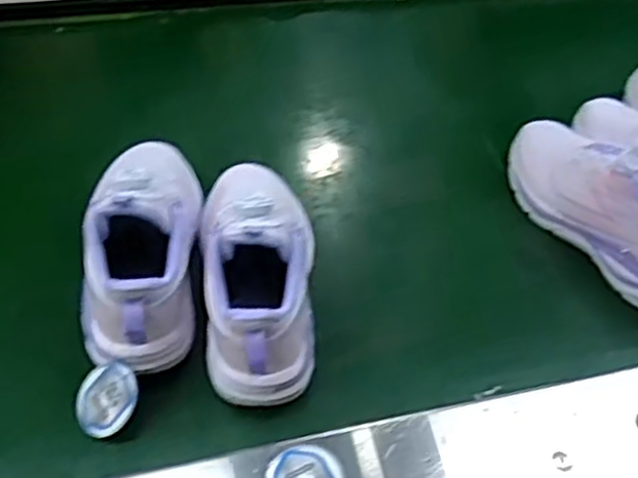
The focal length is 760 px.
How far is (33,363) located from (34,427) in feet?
0.151

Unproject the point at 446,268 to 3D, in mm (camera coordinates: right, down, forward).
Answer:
(111, 25, 662)

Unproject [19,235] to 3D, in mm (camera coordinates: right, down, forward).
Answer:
(-363, -4, 934)

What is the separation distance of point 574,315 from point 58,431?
1.379 feet

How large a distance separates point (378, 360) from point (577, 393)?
0.485ft

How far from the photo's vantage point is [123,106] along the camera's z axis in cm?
95.2

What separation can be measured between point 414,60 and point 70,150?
433 mm

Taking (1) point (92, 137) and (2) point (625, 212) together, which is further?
(1) point (92, 137)

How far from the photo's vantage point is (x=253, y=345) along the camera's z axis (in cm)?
48.6

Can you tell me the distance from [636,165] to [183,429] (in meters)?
0.406

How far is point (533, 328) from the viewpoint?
64.0cm

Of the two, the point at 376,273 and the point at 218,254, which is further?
the point at 376,273

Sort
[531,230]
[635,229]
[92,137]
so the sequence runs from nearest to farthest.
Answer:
[635,229], [531,230], [92,137]

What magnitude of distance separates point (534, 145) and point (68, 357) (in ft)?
1.462

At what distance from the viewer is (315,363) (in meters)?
0.565

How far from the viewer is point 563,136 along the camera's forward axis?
2.301 feet

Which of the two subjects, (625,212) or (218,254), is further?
(625,212)

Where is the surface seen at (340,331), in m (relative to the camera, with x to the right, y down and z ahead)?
(0.017, 0.074, 0.604)

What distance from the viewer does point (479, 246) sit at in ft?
2.233

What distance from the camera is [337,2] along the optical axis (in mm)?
926

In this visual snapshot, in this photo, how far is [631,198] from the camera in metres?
0.612

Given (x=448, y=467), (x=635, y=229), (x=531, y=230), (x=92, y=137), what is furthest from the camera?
(x=92, y=137)

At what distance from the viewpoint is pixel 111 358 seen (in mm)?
540
